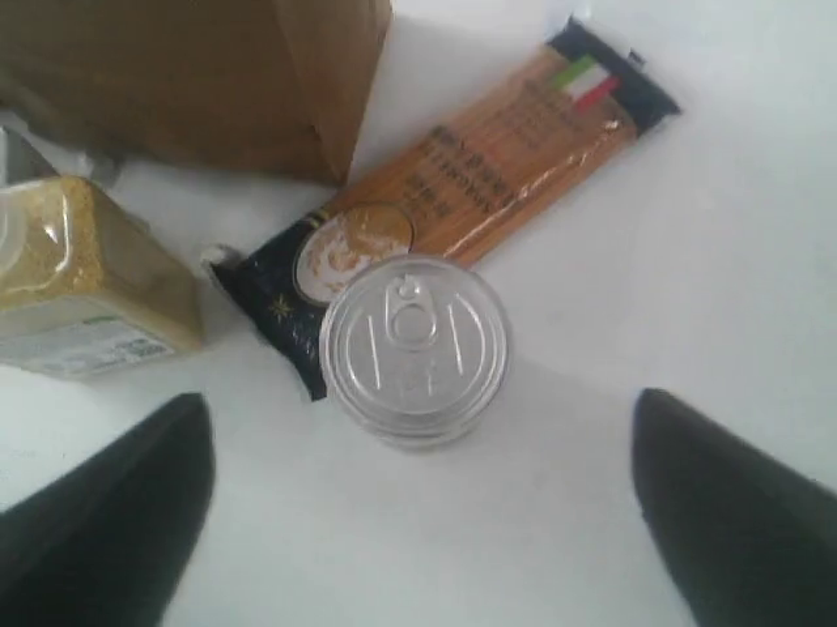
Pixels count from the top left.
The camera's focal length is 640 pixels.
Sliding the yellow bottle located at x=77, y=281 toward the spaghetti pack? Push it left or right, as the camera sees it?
right
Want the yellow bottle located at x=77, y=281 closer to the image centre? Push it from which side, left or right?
left
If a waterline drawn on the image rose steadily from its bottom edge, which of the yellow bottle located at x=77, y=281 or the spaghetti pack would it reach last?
the spaghetti pack
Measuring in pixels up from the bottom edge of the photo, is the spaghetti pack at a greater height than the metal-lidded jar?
yes
